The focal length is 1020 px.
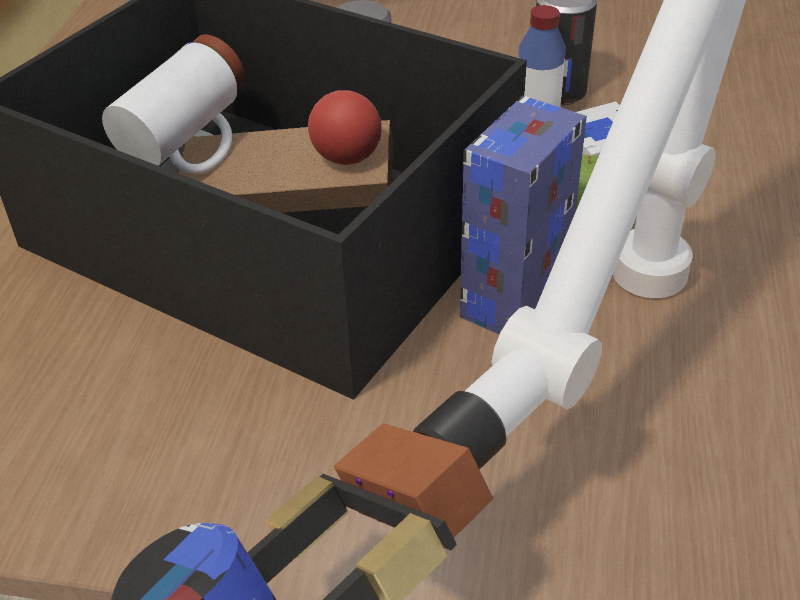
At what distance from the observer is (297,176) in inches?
37.25

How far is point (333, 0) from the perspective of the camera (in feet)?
4.557

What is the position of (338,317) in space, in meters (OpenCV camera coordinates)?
(-0.048, 0.014, 0.798)

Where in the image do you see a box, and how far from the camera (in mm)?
(292, 170), 953 mm

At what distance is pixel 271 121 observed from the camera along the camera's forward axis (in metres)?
1.151

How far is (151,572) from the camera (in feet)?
1.816

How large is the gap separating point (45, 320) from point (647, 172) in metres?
0.557

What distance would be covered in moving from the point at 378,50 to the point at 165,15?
24.1 centimetres

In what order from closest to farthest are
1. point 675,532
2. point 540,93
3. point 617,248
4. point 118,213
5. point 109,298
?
point 617,248 → point 675,532 → point 118,213 → point 109,298 → point 540,93

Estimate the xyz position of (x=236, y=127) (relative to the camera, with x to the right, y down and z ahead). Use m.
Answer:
(-0.185, -0.195, 1.159)

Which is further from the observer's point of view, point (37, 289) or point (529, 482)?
point (37, 289)

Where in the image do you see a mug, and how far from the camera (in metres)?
[174, 109], 0.903 metres

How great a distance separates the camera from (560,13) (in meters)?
1.102

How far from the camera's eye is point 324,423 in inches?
32.99

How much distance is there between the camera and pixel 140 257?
2.963ft

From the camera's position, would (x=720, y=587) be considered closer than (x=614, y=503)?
Yes

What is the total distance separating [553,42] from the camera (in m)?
1.074

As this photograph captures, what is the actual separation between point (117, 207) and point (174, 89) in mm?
120

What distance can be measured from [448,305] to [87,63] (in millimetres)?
427
